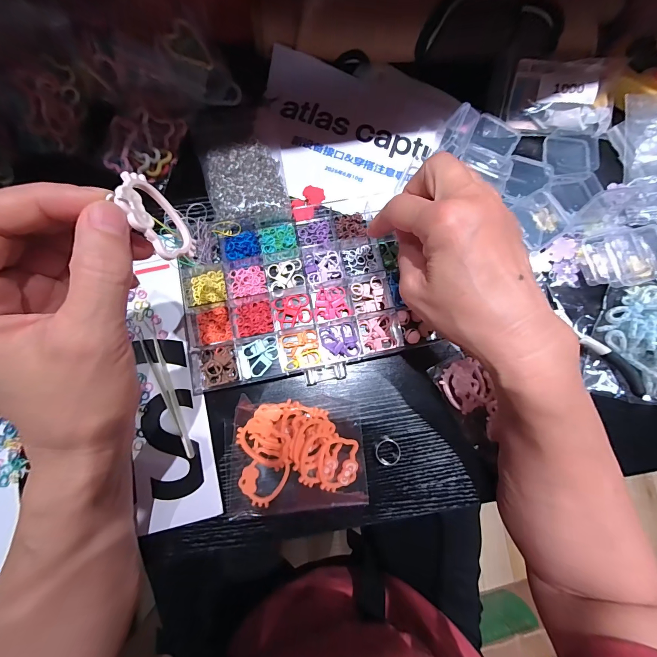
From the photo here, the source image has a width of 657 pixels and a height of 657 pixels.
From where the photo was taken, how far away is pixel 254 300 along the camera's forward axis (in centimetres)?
28.2

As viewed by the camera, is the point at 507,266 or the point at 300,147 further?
the point at 300,147

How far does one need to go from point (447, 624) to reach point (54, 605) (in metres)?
0.446

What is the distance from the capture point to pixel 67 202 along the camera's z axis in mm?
133

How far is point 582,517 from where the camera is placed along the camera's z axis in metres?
0.209

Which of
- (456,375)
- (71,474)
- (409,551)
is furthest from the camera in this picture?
(409,551)

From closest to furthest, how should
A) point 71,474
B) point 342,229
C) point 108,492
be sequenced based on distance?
point 71,474 → point 108,492 → point 342,229

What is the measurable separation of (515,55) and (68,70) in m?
0.408

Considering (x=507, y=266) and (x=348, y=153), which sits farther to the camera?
(x=348, y=153)

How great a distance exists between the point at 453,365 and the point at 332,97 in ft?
0.941

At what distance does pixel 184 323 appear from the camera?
0.280 m

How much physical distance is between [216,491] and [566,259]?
36.8cm

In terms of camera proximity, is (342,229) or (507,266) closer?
(507,266)

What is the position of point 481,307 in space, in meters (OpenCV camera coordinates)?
(0.086, -0.012, 0.181)

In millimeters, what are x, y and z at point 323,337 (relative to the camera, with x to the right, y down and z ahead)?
(-5, 8, 278)

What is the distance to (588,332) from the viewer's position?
0.292 meters

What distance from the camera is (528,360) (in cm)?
18.0

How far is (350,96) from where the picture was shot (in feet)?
1.066

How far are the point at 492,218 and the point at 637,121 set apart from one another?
261 mm

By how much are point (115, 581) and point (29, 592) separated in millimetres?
47

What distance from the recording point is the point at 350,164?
1.037ft

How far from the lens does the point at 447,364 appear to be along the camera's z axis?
26.6cm

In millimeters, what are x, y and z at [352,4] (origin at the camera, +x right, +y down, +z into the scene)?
(22, -290, 289)
